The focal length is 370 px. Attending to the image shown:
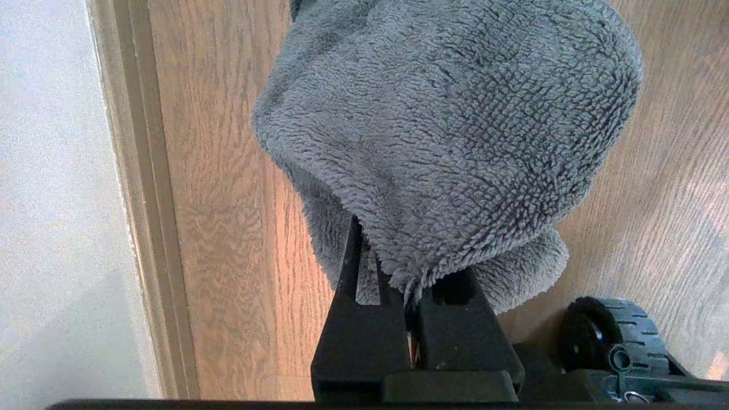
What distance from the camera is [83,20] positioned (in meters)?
0.349

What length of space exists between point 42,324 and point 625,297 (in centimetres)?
74.3

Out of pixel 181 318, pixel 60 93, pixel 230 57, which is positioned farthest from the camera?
pixel 181 318

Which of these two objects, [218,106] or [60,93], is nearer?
[60,93]

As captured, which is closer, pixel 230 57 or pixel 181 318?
pixel 230 57

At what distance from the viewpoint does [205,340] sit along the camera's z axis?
24.21 inches

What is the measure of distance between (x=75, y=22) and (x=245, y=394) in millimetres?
607

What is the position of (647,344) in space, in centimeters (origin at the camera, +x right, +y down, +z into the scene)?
(31.7, 15.1, 41.1)

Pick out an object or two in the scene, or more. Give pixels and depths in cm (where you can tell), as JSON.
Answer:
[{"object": "cloth", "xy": [450, 125]}, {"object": "pale wall", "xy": [52, 200], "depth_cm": 35.4}]

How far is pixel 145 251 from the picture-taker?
0.476m

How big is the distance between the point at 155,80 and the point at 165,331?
357 millimetres

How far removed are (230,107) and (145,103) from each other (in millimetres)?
95

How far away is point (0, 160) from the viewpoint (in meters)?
0.304

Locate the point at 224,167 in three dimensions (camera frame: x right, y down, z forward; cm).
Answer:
(-18.4, -5.6, 48.1)

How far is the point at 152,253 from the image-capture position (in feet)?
1.607

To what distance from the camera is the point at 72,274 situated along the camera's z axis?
1.281ft

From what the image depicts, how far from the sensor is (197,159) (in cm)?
47.6

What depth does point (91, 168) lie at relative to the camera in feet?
1.268
